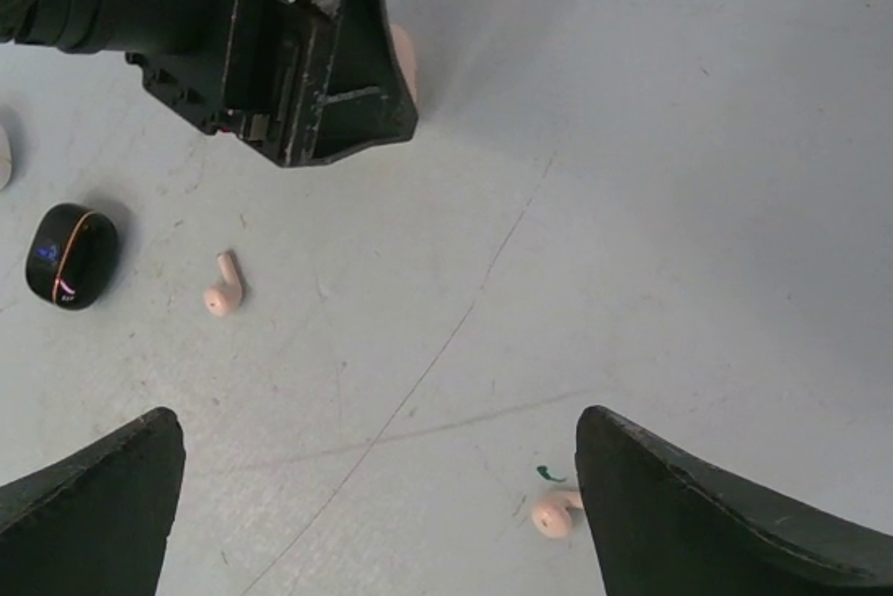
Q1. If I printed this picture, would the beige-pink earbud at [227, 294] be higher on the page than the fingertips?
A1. Yes.

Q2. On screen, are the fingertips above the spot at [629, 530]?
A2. Yes.

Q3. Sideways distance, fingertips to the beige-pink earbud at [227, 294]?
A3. Should be 2.8 in left.

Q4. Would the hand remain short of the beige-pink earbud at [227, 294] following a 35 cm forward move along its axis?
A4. no

